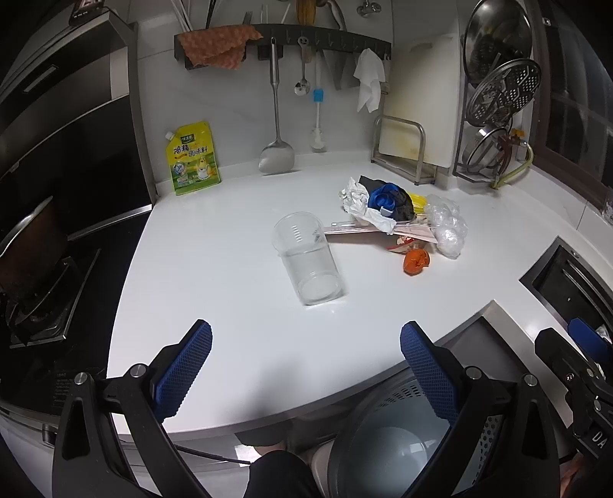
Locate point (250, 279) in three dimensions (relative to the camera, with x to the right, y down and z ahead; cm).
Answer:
(-7.1, 2.9, 28.8)

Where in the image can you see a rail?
(284, 42)

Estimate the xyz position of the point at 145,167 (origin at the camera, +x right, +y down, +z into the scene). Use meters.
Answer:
(-0.394, -0.216, 0.447)

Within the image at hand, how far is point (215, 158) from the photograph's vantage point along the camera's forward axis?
55.7 centimetres

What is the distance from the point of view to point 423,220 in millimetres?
351

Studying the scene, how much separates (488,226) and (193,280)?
57.3 centimetres

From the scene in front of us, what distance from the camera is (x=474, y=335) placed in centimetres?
30.2

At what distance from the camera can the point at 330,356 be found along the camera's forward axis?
0.672ft

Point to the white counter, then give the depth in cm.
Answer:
(230,326), 23.2 cm

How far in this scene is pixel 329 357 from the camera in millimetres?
204

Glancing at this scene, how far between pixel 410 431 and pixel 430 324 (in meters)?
0.32

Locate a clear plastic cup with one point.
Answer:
(308, 261)

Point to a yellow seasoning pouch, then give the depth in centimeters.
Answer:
(194,159), 51.5 centimeters

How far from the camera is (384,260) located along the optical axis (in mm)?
316

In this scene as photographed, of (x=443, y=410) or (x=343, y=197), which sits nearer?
(x=443, y=410)

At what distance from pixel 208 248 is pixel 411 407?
0.42m

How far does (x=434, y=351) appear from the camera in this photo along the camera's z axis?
81 millimetres

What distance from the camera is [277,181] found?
57.1 cm

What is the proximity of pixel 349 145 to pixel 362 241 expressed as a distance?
463mm

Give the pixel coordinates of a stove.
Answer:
[35, 291]

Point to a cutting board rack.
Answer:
(422, 151)

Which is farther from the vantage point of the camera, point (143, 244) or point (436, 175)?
point (436, 175)

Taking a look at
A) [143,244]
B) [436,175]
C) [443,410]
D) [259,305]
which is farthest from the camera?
[436,175]
